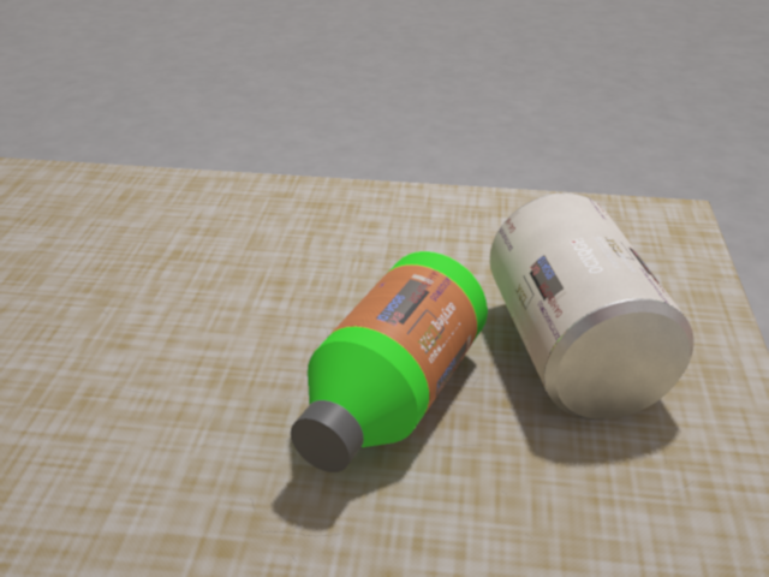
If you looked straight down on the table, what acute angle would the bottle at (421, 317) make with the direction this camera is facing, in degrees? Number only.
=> 27
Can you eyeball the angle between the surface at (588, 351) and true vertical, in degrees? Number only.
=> 0
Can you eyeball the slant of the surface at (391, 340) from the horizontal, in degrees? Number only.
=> 20
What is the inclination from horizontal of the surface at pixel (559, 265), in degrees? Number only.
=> 32
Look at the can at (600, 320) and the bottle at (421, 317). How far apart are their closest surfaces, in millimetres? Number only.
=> 13
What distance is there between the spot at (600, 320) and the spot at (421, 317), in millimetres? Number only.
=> 82
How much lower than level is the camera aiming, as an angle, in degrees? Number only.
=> 35
